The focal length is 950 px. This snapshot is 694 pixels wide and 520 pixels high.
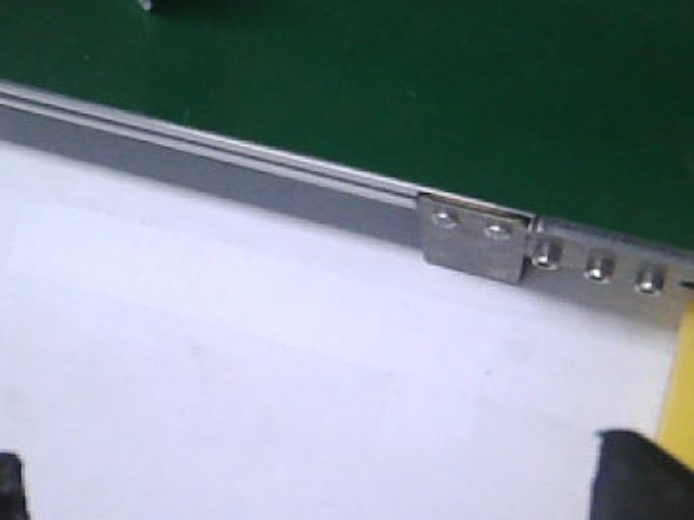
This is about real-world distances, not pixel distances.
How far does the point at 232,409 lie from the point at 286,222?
71 millimetres

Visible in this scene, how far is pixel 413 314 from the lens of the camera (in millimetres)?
335

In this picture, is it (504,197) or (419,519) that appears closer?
(504,197)

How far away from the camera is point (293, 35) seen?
0.29 m

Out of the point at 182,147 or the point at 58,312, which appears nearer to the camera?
the point at 182,147

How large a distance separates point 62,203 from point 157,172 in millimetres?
39

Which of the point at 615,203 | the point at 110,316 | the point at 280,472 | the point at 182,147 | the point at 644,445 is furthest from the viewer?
the point at 110,316

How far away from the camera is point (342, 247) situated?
1.133ft

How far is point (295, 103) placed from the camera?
0.28m

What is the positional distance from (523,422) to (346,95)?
12.5 cm

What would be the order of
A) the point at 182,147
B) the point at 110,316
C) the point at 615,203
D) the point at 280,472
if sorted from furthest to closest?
the point at 110,316
the point at 280,472
the point at 182,147
the point at 615,203

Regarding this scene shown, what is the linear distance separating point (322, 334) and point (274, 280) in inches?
1.07

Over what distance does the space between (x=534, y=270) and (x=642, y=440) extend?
224 mm

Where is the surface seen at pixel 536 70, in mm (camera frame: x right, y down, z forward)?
(55, -55, 278)

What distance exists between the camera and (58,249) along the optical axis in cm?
35.8

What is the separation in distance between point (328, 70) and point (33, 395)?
6.42 inches

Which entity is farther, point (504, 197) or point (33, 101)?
point (33, 101)

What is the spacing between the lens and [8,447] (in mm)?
339

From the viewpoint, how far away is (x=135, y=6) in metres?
0.30

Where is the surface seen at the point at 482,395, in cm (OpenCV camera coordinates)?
(4.6, 4.6, 32.4)

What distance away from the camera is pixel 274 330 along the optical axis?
339 millimetres

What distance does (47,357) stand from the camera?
1.136ft

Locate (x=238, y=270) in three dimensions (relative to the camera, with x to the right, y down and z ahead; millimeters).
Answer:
(-40, 4, 347)
